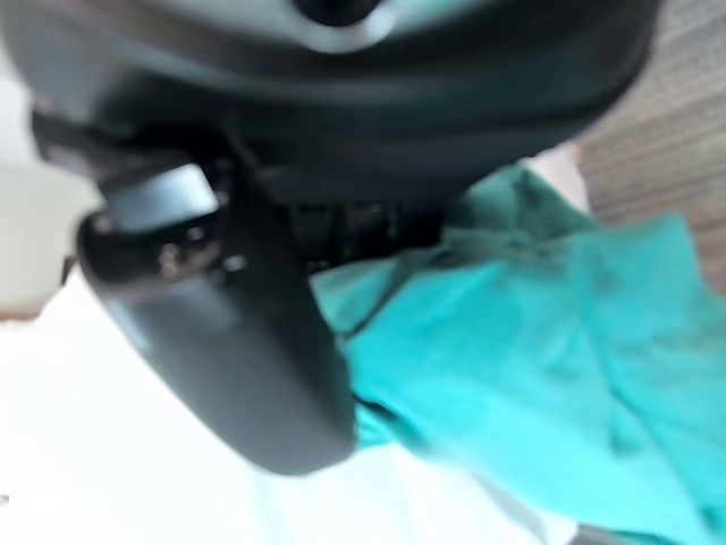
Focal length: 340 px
range to the spot at (666, 207) (centimetres):
51.6
range to the spot at (615, 338) (centimetres):
10.2
range to the spot at (575, 504) (centimetres):
10.6
range to the spot at (452, 81) (centimetres):
4.5
range to the spot at (594, 308) (centimetres):
10.1
range to the spot at (547, 309) (centimetres):
9.5
